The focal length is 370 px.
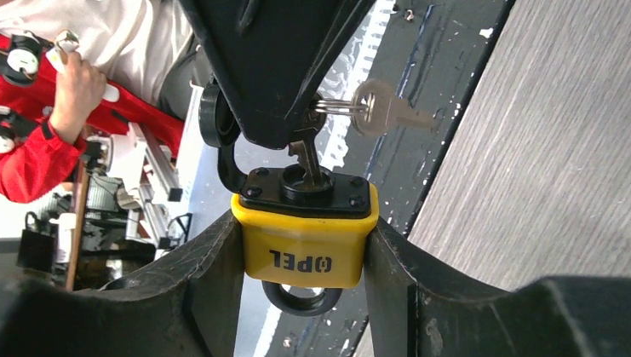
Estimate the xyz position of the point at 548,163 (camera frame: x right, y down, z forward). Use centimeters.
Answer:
(14.0, -0.9, 22.0)

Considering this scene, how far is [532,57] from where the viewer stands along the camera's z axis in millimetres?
231

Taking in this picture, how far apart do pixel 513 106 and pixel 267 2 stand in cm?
20.9

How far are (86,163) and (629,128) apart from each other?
1019mm

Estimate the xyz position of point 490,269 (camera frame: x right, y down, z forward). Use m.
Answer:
(0.115, 0.060, 0.242)

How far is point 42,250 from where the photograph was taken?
2.572 meters

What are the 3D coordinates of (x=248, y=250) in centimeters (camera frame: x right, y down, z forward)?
(-2.3, 2.4, 12.6)

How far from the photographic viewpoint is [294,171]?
0.125m

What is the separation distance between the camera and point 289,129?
0.344ft

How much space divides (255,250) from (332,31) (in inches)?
2.90

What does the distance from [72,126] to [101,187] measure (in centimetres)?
264.7

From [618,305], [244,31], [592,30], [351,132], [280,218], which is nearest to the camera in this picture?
[618,305]

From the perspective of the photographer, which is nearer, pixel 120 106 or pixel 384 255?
pixel 384 255

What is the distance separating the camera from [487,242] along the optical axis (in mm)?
245

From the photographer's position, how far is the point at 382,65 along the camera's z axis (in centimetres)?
32.9

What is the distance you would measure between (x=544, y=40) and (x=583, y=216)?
0.358 ft

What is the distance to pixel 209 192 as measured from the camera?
61.9cm

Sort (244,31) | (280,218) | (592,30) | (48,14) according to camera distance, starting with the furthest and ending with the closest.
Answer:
(48,14) > (592,30) > (280,218) > (244,31)

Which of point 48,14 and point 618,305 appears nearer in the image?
point 618,305

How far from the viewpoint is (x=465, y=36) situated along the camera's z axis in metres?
0.269

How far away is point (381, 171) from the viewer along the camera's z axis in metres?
0.323

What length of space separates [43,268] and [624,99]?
319.5cm

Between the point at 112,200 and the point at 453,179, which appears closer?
the point at 453,179
